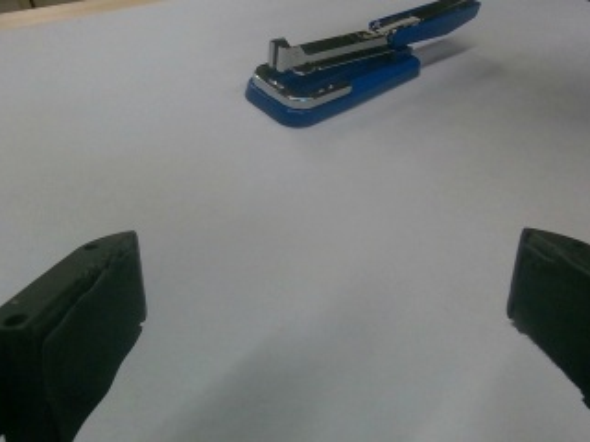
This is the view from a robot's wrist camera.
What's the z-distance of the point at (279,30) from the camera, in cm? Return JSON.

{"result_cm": 34.5}

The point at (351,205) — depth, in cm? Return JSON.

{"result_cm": 20.2}

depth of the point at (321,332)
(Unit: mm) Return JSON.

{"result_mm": 152}

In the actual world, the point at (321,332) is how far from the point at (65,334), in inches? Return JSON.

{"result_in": 4.1}

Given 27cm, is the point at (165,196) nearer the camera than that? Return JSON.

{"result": true}

